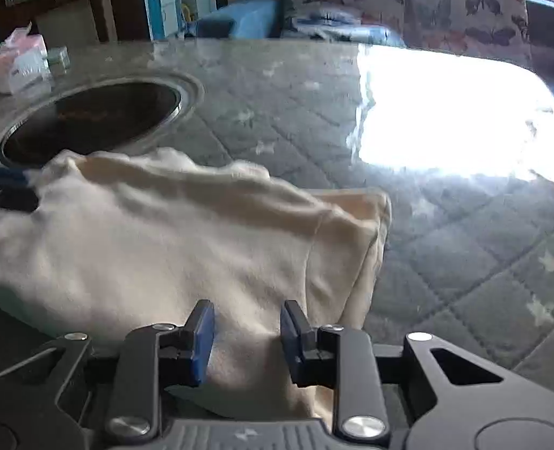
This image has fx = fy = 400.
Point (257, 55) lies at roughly 57.4 centimetres from the camera.
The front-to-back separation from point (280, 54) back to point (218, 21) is 85.6 centimetres.
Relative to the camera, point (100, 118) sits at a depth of 42.9 centimetres.
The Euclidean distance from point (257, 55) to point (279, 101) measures 19.3 centimetres.
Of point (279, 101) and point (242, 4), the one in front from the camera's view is point (279, 101).
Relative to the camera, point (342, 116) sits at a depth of 39.2 centimetres.
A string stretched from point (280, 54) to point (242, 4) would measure 141.0 centimetres.
